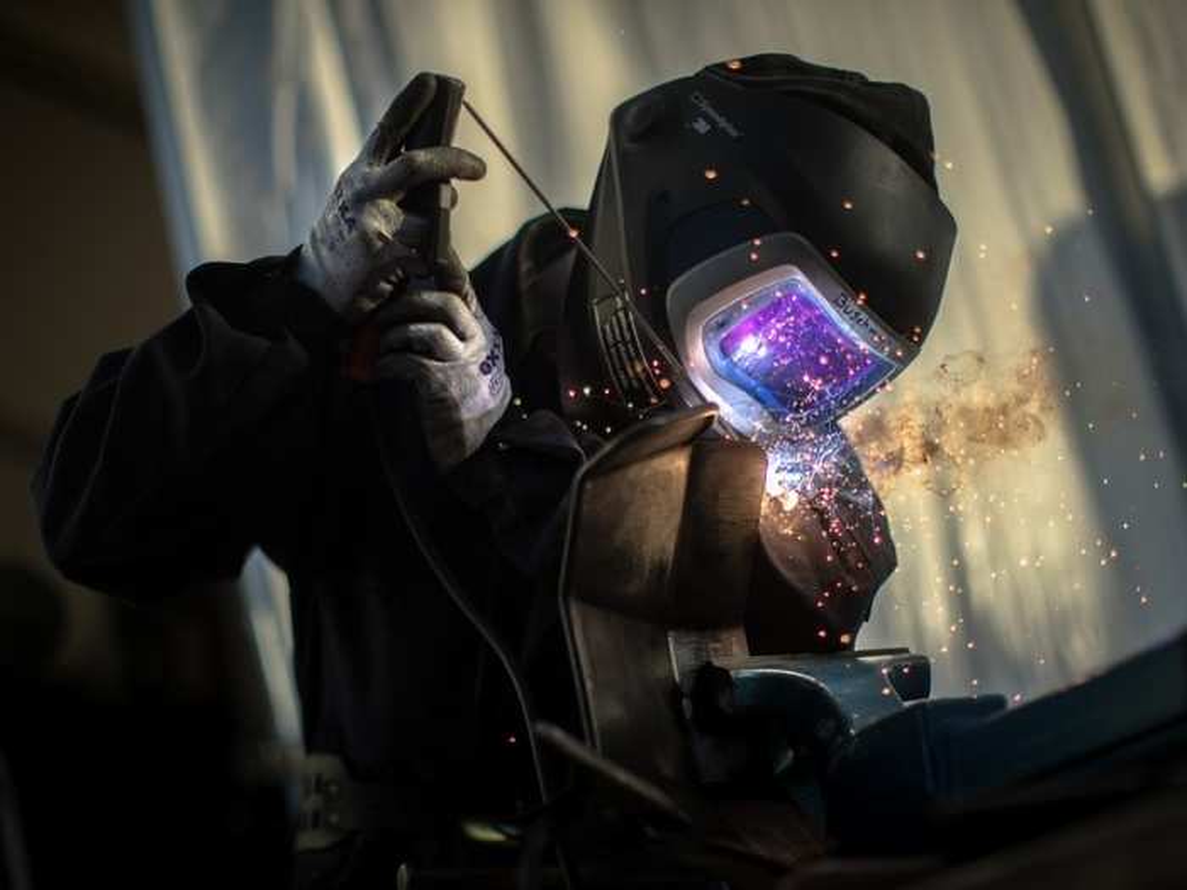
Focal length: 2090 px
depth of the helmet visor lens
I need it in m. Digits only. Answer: 1.37
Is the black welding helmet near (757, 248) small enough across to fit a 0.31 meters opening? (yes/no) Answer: yes
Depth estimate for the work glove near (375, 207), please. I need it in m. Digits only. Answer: 1.25
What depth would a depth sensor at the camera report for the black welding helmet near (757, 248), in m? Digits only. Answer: 1.32
